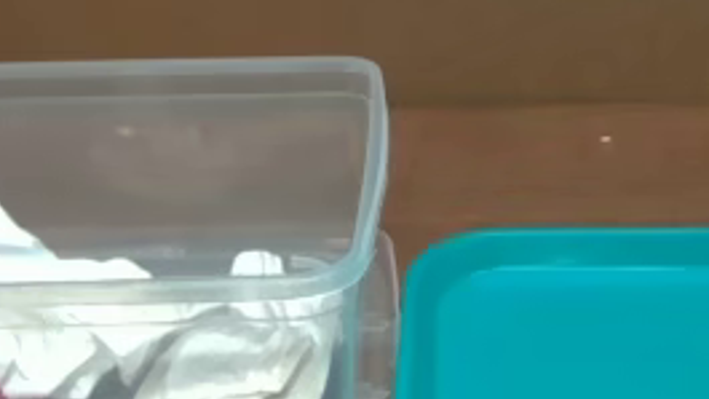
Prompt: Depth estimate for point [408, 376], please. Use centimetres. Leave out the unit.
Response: 34.6

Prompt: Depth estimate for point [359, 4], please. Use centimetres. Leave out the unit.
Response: 59.8

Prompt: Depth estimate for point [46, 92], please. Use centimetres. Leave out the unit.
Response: 41.1

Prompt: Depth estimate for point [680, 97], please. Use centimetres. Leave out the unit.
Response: 60.7

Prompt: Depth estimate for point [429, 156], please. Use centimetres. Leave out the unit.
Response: 55.3

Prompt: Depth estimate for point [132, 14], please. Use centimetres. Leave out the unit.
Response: 62.0

